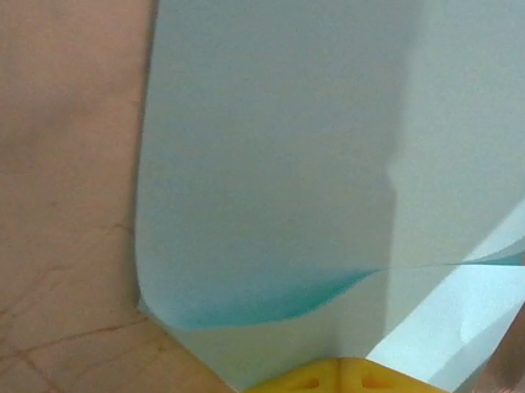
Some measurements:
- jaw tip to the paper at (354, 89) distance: 6 cm
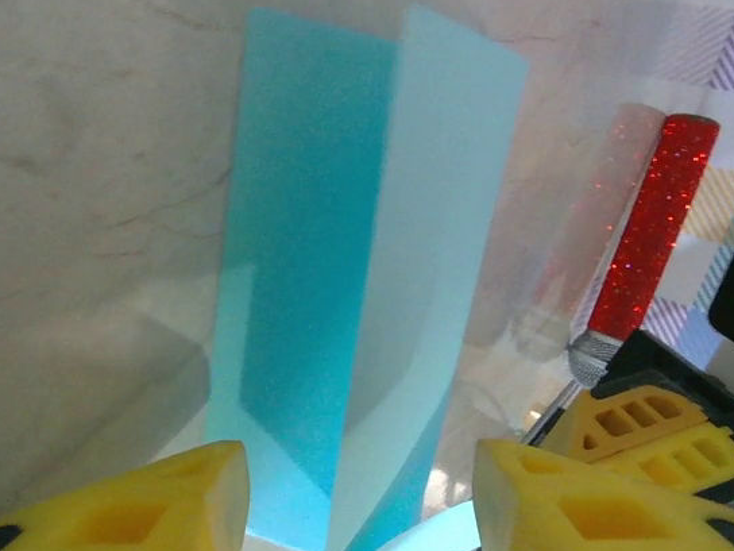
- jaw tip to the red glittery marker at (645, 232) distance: 41 cm
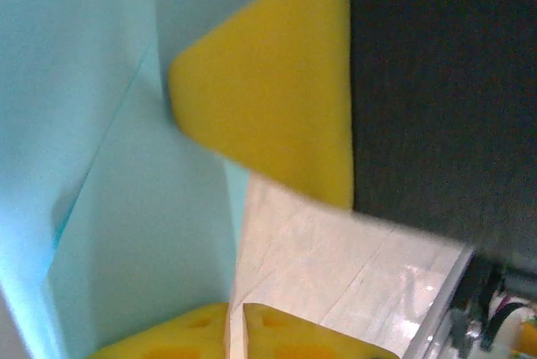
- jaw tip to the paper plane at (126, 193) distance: 5 cm
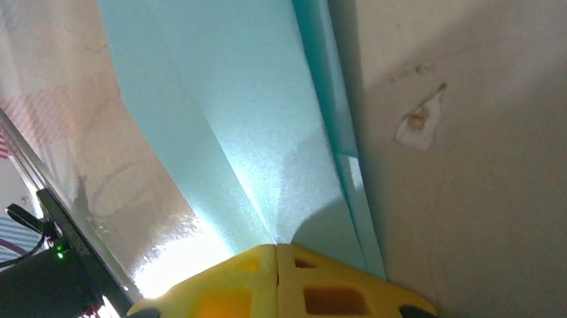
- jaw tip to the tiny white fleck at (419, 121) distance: 5 cm
